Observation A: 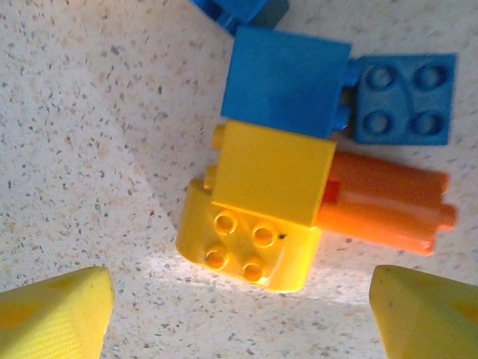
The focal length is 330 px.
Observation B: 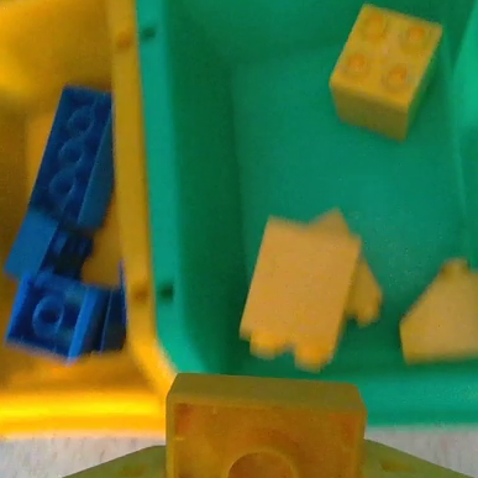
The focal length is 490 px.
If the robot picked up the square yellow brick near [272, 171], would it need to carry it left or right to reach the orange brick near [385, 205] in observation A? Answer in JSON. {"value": "right"}
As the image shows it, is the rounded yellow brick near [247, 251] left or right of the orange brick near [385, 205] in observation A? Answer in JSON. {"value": "left"}
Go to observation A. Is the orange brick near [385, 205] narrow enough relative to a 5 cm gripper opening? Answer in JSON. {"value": true}
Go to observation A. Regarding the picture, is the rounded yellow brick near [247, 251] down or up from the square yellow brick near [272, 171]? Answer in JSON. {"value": "down"}
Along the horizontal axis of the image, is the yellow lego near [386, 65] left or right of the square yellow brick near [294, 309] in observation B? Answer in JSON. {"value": "right"}
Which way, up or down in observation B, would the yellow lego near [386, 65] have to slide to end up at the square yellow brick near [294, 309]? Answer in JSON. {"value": "down"}
